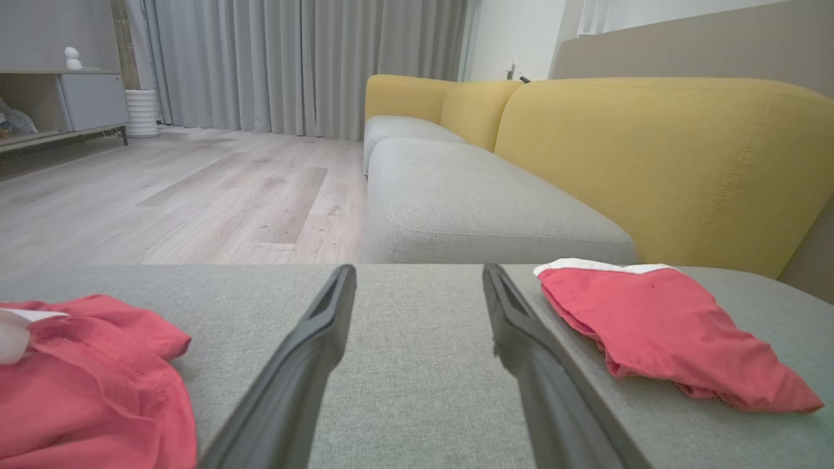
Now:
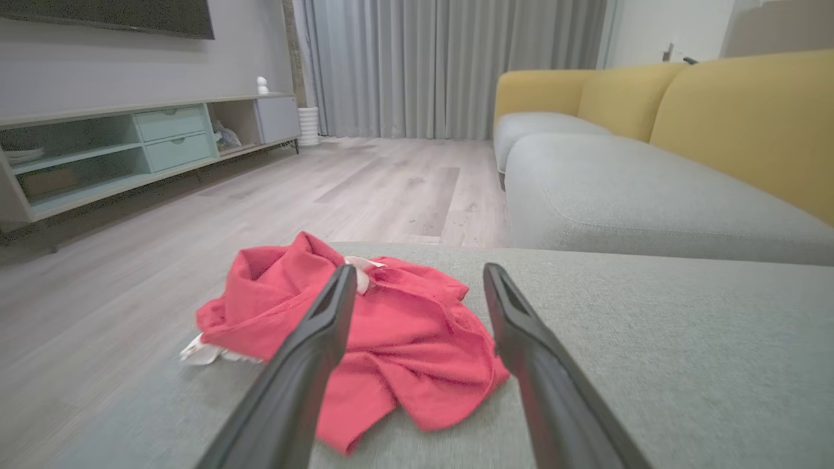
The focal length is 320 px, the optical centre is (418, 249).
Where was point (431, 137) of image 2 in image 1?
[301, 133]
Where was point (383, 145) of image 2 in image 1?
[242, 139]
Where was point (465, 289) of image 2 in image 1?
[184, 340]
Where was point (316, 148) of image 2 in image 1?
[153, 139]
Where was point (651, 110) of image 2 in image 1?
[494, 122]
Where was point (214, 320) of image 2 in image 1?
out of view
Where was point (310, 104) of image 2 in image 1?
[145, 86]
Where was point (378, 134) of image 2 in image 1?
[237, 127]
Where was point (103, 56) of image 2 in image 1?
out of view
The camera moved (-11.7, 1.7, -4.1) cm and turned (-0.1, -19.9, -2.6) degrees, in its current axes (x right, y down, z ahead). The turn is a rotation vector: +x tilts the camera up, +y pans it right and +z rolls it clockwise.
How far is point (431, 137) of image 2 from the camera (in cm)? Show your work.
Match in image 1: (301, 133)
Lens distortion: small
With the camera's turn undone = (301, 133) rotated by (0.1, 19.9, 2.6) degrees = (422, 137)
Shift in x = 422 - 431 = -9 px, too small to triangulate
Estimated depth ≈ 358.5 cm
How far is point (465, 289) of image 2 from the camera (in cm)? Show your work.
Match in image 1: (184, 340)
Lens distortion: small
With the camera's turn undone = (184, 340) rotated by (0.1, 19.9, 2.6) degrees = (322, 318)
Shift in x = 322 - 465 = -143 px
Pixels from centre = 322 - 418 = -96 px
Depth = (focal length × move right - pixels from centre × move ahead) / shift = (320 × (-11.7) - (-96) × (-4.1)) / (-143) = (-3744 - 393.6) / (-143) = -4137.6 / (-143) = 28.9 cm
